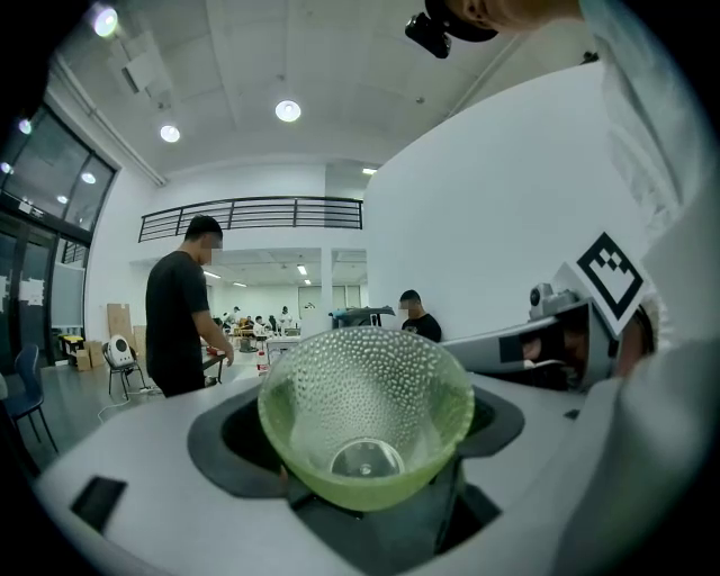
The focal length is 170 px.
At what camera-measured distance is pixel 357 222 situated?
3766mm

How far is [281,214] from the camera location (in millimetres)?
3409

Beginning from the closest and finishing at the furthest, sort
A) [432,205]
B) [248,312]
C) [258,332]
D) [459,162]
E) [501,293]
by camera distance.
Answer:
[501,293] → [459,162] → [432,205] → [258,332] → [248,312]

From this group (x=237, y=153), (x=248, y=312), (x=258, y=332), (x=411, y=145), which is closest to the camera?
(x=411, y=145)

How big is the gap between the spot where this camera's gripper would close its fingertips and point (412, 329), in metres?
1.513

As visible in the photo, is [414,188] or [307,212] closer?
[414,188]

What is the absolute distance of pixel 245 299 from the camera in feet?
18.463

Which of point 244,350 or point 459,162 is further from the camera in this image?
point 244,350

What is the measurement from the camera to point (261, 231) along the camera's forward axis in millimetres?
3152

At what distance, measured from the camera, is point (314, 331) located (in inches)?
32.21

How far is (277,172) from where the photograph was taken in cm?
354.7

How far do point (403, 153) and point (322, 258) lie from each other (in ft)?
7.648

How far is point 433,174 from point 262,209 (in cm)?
354.1

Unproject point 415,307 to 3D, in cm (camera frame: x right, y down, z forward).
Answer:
(50.7, 16.0, 152.8)

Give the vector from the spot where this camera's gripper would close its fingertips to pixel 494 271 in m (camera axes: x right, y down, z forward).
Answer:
(0.891, -0.180, 0.862)

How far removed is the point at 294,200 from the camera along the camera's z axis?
11.432 ft

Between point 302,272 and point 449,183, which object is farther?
point 302,272

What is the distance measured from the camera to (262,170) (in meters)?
3.463

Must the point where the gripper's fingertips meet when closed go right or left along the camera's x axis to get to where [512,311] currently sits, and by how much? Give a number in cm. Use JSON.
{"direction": "right", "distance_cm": 93.5}

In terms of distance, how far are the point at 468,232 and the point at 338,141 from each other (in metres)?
4.239

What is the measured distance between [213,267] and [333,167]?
450.1 cm

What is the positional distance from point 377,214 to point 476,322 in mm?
2456

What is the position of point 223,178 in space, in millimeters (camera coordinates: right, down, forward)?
(-3503, -2864, 3163)

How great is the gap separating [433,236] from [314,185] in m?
3.529

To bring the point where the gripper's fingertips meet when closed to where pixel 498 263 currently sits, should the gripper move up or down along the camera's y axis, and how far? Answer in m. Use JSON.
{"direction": "up", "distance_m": 0.230}

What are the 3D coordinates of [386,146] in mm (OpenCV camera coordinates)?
(662, -3726, 3615)

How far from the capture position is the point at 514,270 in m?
0.837
